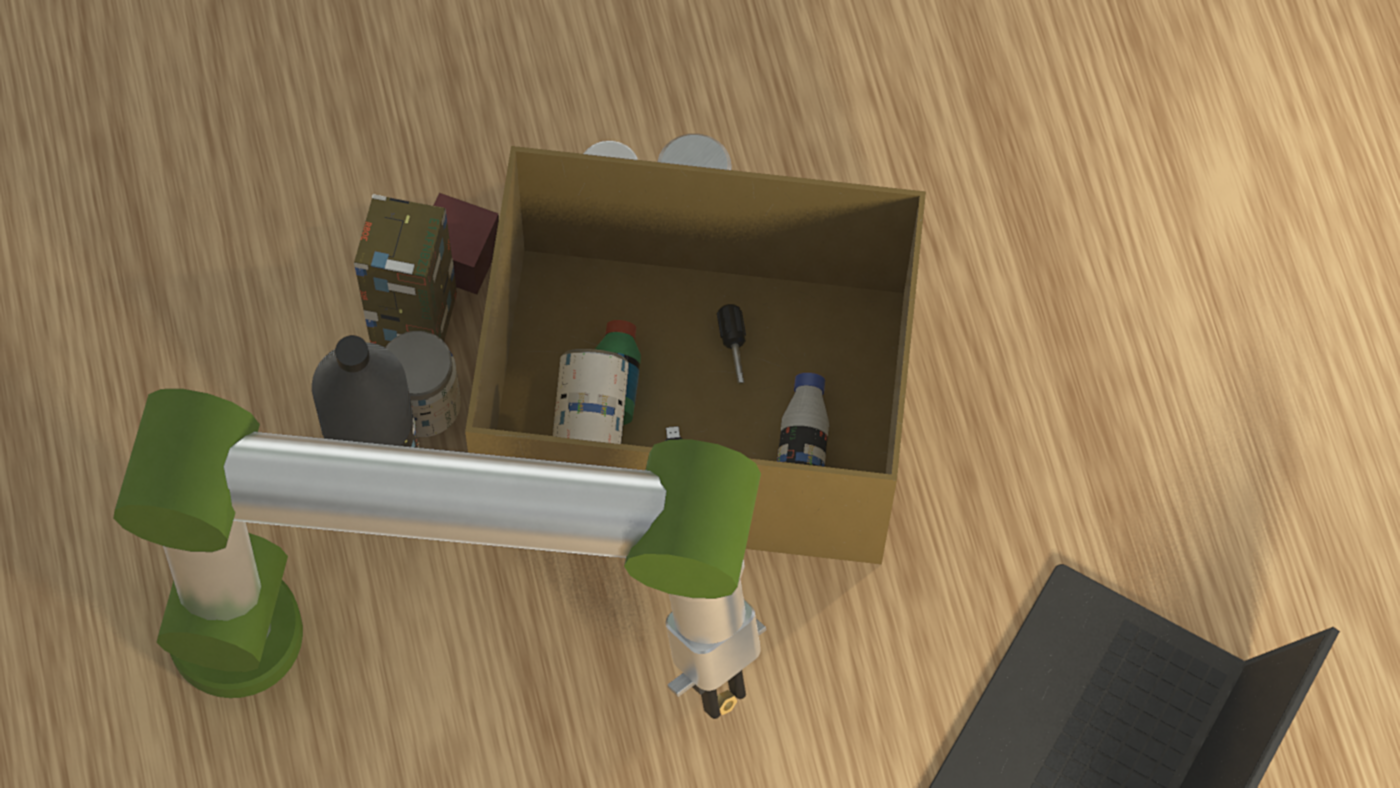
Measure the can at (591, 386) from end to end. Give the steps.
True size ≈ 8.7 cm
Edges: (586, 439), (595, 350)
Size in pixels = √((595 - 586)² + (439 - 350)²) = 89 px
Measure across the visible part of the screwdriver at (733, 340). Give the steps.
True size ≈ 8.3 cm
Edges: (727, 304), (741, 384)
Size in pixels = √((741 - 727)² + (384 - 304)²) = 81 px
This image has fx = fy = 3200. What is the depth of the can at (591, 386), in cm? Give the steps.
Distance = focal length · true size / size in pixels = 3200 · 8.7 / 89 = 312.8 cm
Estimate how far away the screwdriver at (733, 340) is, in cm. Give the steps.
Distance = focal length · true size / size in pixels = 3200 · 8.3 / 81 = 327.9 cm
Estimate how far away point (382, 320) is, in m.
3.16
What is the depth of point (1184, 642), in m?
3.09
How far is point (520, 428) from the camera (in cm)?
318.5
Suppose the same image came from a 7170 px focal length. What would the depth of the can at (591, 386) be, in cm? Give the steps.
Distance = focal length · true size / size in pixels = 7170 · 8.7 / 89 = 700.9 cm
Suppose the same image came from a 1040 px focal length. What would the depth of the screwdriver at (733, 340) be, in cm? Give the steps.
Distance = focal length · true size / size in pixels = 1040 · 8.3 / 81 = 106.6 cm
